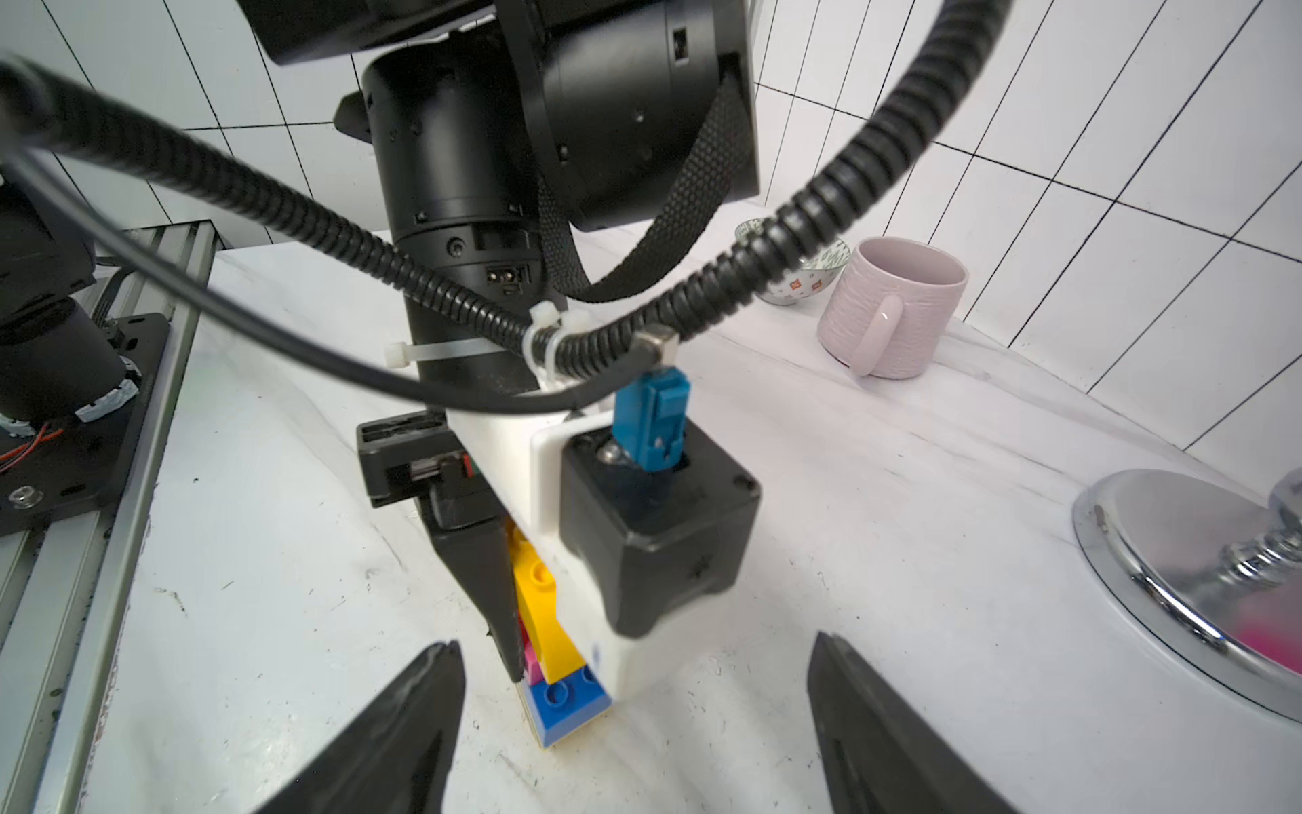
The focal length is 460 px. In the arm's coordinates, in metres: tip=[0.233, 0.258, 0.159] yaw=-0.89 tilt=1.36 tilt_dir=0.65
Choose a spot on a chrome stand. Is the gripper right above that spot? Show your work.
Chrome stand: at (1164, 524)
Where the gripper would land: (635, 667)
Gap right in the picture ≈ 0.355 m
Gap up in the picture ≈ 0.144 m
Picture right, in the arm's axes = (cos(yaw), sin(yaw)) = (cos(-0.89), sin(-0.89)) = (0.629, -0.777)
Picture up, in the arm's axes = (-sin(yaw), cos(yaw)) = (0.777, 0.629)
Move = gap right × picture right + gap up × picture up = 0.355 × (0.629, -0.777) + 0.144 × (0.777, 0.629) = (0.335, -0.185) m
New position = tip + move = (0.233, 0.258) + (0.335, -0.185) = (0.568, 0.073) m
Length of the move = √(0.335² + (-0.185)²) = 0.383 m
Lined up (within 0.02 m)? 0.383 ≥ 0.02, so no
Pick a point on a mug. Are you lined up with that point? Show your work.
Mug: at (902, 283)
Where the gripper would land: (635, 667)
Gap right in the picture ≈ 0.214 m
Gap up in the picture ≈ 0.293 m
Picture right, in the arm's axes = (cos(yaw), sin(yaw)) = (cos(-0.89), sin(-0.89)) = (0.629, -0.777)
Picture up, in the arm's axes = (-sin(yaw), cos(yaw)) = (0.777, 0.629)
Move = gap right × picture right + gap up × picture up = 0.214 × (0.629, -0.777) + 0.293 × (0.777, 0.629) = (0.362, 0.018) m
New position = tip + move = (0.233, 0.258) + (0.362, 0.018) = (0.595, 0.276) m
Length of the move = √(0.362² + 0.018²) = 0.362 m
Lined up (within 0.02 m)? 0.362 ≥ 0.02, so no
